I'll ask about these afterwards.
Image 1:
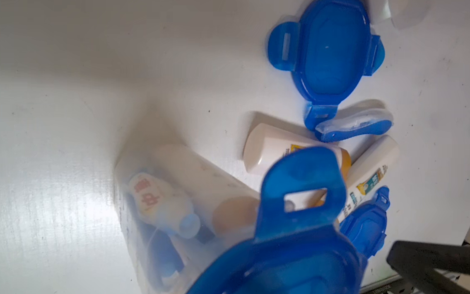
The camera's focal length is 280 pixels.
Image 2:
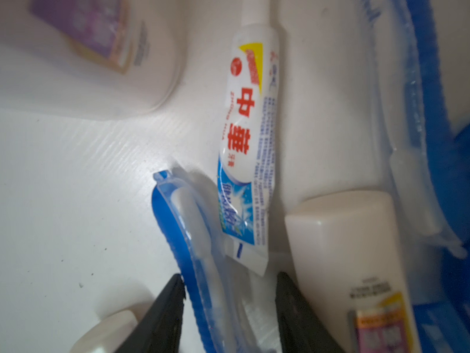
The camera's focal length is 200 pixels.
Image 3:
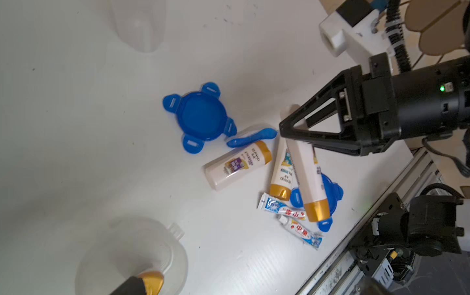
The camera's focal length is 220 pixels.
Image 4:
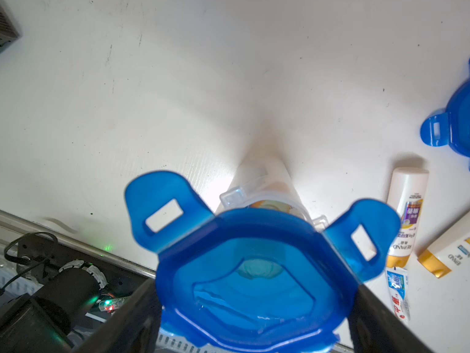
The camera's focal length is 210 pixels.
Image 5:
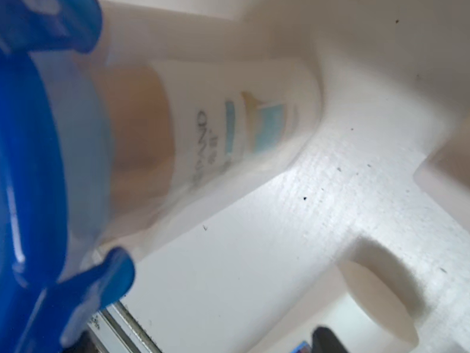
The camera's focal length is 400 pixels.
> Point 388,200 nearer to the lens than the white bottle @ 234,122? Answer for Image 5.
no
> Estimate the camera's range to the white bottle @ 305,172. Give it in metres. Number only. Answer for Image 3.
0.244
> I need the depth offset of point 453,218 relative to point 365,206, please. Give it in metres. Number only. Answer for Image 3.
-0.138
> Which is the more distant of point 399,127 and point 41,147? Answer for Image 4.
point 41,147
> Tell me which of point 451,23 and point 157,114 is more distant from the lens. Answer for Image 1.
point 451,23
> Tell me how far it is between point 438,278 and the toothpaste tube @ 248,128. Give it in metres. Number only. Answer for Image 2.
0.103
